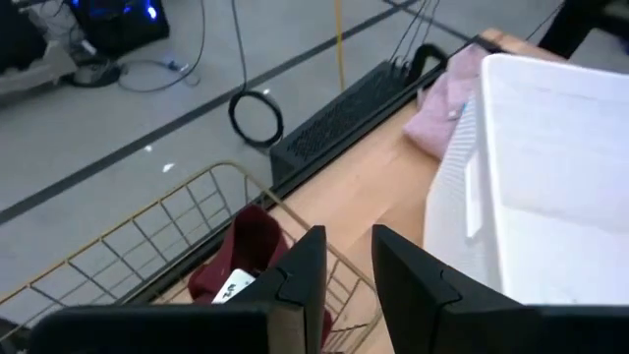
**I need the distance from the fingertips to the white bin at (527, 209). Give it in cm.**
around 44 cm

